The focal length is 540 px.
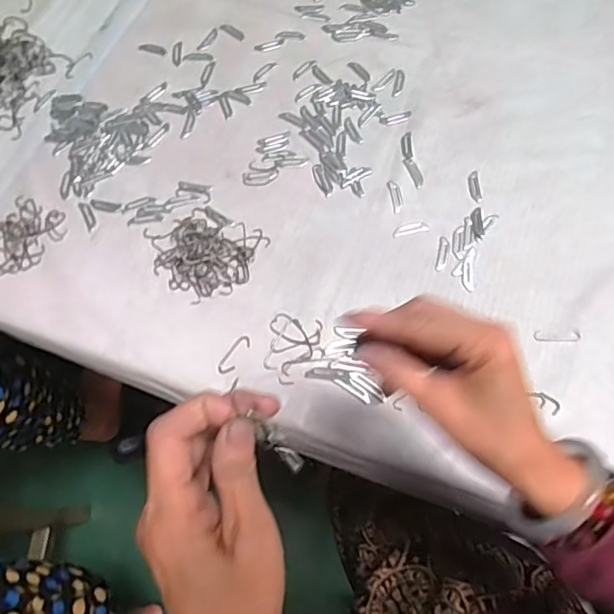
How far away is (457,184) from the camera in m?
0.546

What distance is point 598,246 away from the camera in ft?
1.688

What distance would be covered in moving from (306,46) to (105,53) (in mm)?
236

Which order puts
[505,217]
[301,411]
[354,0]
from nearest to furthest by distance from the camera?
[301,411], [505,217], [354,0]

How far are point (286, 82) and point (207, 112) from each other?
0.095 m

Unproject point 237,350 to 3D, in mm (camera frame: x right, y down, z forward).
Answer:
(-62, 38, 503)

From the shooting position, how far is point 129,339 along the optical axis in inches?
20.03

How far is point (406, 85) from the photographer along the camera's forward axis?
0.592 meters

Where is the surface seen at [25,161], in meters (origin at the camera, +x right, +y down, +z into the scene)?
(-0.297, -0.155, 0.589)

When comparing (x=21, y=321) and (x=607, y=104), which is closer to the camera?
(x=21, y=321)

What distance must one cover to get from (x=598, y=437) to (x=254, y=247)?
0.354m

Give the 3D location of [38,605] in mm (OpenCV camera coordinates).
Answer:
(-297, 331, 651)

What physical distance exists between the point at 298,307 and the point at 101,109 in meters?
0.324

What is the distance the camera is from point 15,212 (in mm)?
567

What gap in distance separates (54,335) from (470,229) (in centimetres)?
40.5

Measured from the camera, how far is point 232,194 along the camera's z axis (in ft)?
1.837

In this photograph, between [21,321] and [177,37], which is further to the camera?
[177,37]

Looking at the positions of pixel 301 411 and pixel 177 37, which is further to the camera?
pixel 177 37

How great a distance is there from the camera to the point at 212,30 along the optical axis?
0.638 metres

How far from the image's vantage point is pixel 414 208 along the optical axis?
54.0 cm

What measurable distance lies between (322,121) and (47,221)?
301 millimetres

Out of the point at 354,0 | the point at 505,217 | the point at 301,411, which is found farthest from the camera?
the point at 354,0

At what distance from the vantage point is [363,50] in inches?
24.24
